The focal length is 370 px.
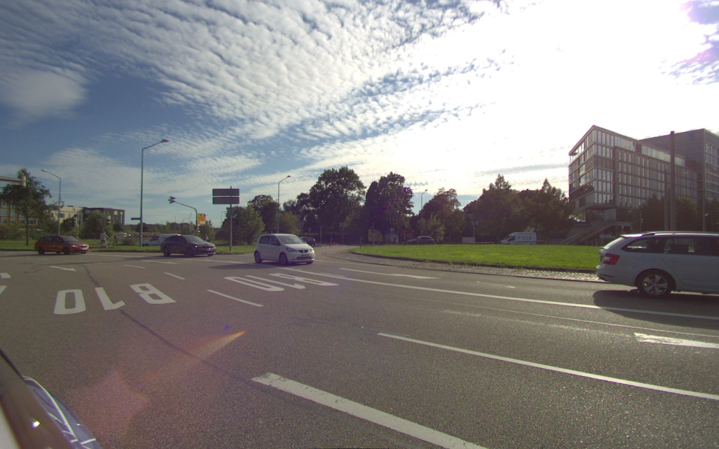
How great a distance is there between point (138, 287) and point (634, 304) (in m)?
12.3

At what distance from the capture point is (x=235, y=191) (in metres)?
29.1

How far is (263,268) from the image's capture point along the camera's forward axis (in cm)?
1641

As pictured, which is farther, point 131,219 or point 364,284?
point 131,219

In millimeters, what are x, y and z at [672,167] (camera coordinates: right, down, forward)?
(22590, -3834, 26458)

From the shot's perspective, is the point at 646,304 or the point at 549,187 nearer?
the point at 646,304

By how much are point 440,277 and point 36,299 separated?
10.9m

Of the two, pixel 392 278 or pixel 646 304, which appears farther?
pixel 392 278

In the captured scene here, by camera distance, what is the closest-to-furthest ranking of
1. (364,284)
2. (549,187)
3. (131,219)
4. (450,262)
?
1. (364,284)
2. (450,262)
3. (131,219)
4. (549,187)

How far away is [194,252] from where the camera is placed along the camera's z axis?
2556 centimetres

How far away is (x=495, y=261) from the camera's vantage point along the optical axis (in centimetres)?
1595

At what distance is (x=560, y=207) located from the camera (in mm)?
66456

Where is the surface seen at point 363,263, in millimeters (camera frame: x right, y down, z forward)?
(468, 1914, 18394)

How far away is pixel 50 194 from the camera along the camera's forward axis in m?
54.8

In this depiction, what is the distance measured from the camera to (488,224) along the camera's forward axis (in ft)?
224

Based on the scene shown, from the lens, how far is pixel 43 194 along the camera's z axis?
54289 mm

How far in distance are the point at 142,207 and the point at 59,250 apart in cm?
789

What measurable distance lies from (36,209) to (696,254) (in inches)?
2667

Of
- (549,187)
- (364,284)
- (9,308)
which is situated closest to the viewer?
(9,308)

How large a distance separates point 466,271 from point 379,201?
65761 millimetres

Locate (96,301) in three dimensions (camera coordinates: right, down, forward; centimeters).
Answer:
(-578, 170, 837)

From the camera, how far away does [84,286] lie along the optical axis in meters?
11.1

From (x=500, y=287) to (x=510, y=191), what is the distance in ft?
212
